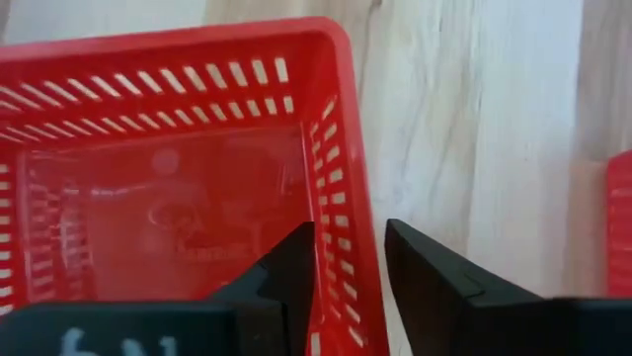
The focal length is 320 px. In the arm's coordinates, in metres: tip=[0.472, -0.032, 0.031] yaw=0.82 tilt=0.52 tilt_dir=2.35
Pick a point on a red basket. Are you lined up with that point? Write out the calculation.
Red basket: pixel (181, 138)
Where the gripper would land: (352, 236)
Gap right in the picture: about -0.069 m
Gap up in the picture: about 0.040 m
Picture right, in the arm's axes = (cos(yaw), sin(yaw)) = (cos(0.82), sin(0.82)) = (0.682, 0.731)
Picture up, in the arm's axes = (-sin(yaw), cos(yaw)) = (-0.731, 0.682)
Move = gap right * picture right + gap up * picture up = -0.069 * (0.682, 0.731) + 0.040 * (-0.731, 0.682) = (-0.076, -0.023) m
Goal = tip + move = (0.472, -0.032) + (-0.076, -0.023) = (0.396, -0.055) m
Distance to move = sqrt((-0.076)^2 + (-0.023)^2) = 0.079 m
Lined up (within 0.02 m)? 0.079 >= 0.02, so no
